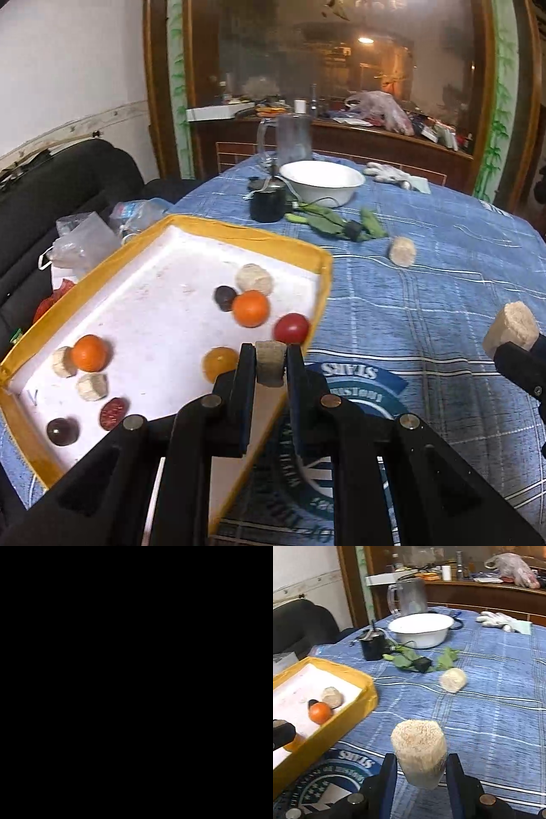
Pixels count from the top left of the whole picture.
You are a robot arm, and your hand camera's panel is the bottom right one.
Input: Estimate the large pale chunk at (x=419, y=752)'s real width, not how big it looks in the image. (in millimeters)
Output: Probably around 28 millimetres.
